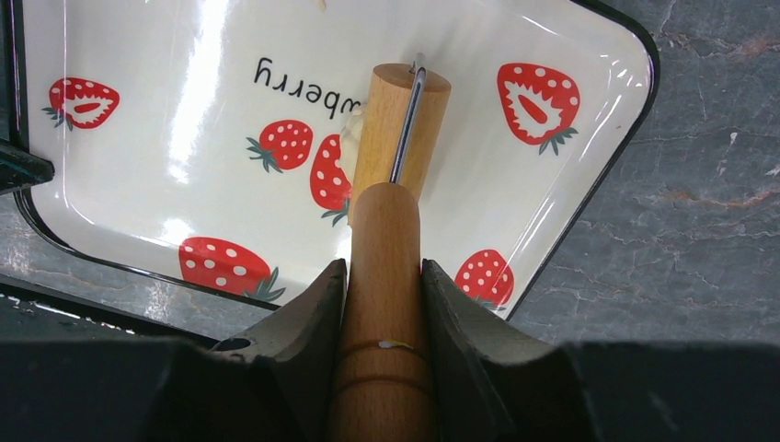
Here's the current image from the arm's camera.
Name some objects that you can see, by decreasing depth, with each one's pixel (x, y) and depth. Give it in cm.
- white strawberry tray: [200, 144]; 25.5 cm
- pale dough piece: [350, 133]; 25.3 cm

